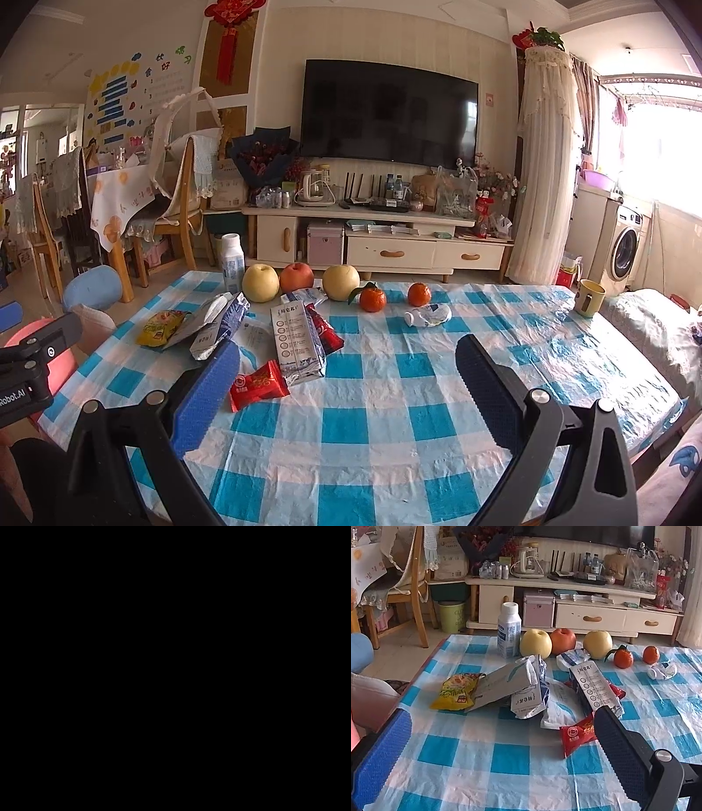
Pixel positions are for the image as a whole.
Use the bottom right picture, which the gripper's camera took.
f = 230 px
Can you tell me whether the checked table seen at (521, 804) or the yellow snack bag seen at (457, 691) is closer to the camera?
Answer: checked table
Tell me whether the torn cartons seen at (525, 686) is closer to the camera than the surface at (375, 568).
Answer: yep
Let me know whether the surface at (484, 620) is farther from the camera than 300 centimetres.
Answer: nope
